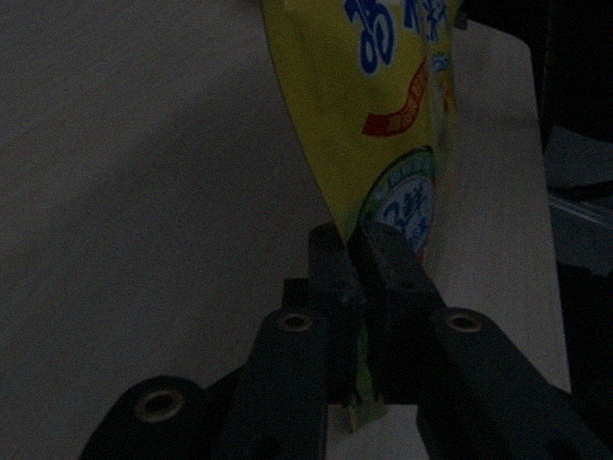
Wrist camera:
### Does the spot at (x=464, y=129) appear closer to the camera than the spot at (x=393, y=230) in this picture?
No.

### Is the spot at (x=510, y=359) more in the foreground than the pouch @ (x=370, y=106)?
Yes.

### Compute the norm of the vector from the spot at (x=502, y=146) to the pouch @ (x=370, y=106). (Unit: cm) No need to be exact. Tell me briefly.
About 24 centimetres, straight-line.

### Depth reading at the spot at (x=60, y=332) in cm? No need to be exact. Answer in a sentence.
It's about 16 centimetres away.

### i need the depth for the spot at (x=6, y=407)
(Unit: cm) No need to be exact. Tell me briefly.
14 centimetres, roughly.

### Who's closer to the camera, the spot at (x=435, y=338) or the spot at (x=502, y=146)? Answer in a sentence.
The spot at (x=435, y=338) sits closer.

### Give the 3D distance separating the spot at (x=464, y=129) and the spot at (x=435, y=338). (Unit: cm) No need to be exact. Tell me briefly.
Close to 27 centimetres.

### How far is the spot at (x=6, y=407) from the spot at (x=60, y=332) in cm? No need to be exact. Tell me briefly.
Best guess: 3 centimetres.

